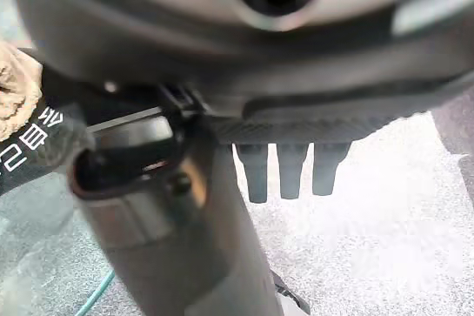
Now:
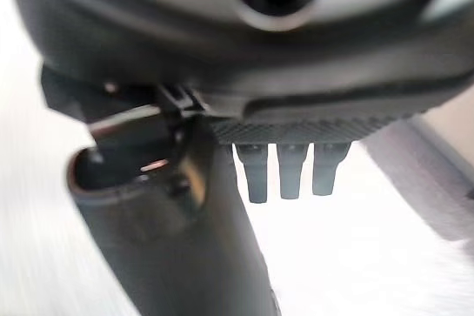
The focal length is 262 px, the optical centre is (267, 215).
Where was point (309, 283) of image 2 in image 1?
[350, 247]
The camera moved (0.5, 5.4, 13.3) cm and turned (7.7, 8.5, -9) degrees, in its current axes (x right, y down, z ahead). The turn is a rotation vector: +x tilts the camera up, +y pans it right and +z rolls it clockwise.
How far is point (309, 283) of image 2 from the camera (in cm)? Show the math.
Same point in image 1: (350, 247)
Lens distortion: small
With the camera's turn undone = (350, 247) rotated by (-7.7, -8.5, 9) degrees = (302, 291)
Disparity in y = 291 - 283 = 8 px, too small to triangulate
Depth ≈ 47.0 cm
